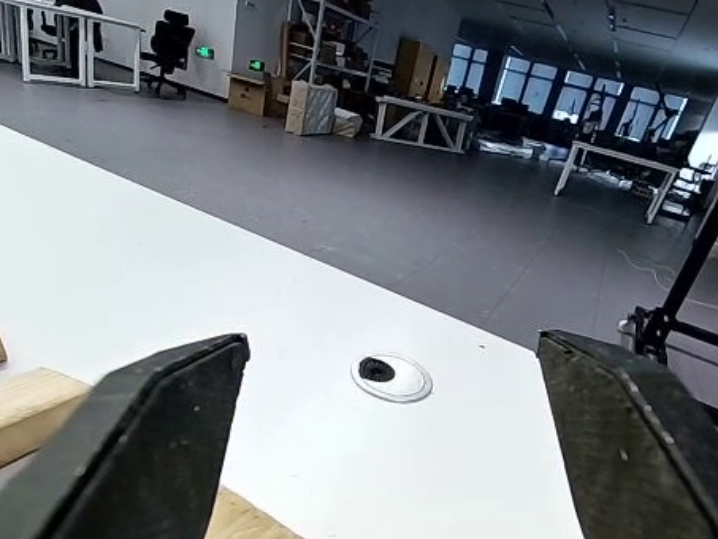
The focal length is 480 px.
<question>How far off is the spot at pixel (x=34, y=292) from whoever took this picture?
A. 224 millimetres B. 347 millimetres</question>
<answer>B</answer>
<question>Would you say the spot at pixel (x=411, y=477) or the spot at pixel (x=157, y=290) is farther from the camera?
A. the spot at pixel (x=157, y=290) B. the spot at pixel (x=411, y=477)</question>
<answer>A</answer>
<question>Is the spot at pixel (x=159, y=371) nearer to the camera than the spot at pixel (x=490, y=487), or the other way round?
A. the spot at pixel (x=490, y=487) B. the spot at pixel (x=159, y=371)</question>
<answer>B</answer>
